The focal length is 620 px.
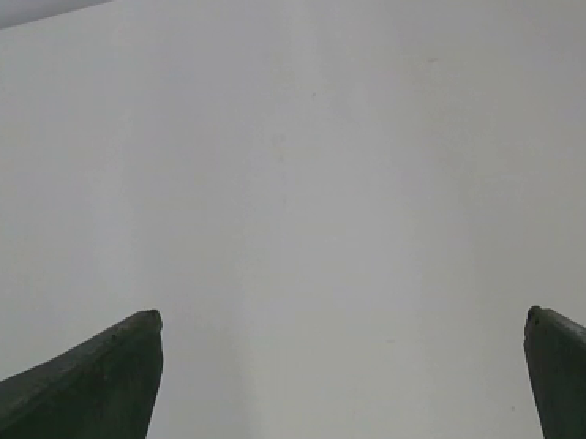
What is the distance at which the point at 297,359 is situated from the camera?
42.9 cm

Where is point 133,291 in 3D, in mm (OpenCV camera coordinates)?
(-120, 55, 480)

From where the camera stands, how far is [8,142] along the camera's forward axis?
57.7cm

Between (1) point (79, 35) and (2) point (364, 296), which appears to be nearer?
(2) point (364, 296)

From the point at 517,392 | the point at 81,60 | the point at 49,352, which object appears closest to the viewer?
the point at 517,392

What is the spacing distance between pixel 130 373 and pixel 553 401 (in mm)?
91

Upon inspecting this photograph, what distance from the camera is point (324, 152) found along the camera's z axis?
19.96 inches

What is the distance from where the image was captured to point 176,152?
53.6 cm

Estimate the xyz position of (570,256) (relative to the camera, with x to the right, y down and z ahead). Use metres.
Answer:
(0.199, 0.026, 0.424)

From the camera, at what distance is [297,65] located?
21.88 inches

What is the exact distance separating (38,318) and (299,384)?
211 millimetres

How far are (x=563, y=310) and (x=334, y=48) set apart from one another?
0.302 metres

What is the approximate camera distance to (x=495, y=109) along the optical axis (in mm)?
495

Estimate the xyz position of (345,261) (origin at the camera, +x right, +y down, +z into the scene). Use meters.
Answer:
(0.039, 0.031, 0.457)

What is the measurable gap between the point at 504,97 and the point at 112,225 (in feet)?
1.102

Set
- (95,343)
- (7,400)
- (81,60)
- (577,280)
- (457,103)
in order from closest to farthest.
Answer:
(7,400) → (95,343) → (577,280) → (457,103) → (81,60)

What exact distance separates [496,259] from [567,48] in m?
0.209

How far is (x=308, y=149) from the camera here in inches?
20.14

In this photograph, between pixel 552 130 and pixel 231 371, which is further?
pixel 552 130

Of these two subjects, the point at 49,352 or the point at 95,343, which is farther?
the point at 49,352

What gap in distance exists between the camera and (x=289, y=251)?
0.470 metres

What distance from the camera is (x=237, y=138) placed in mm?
531

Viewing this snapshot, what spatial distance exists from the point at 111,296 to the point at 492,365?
28.6 centimetres
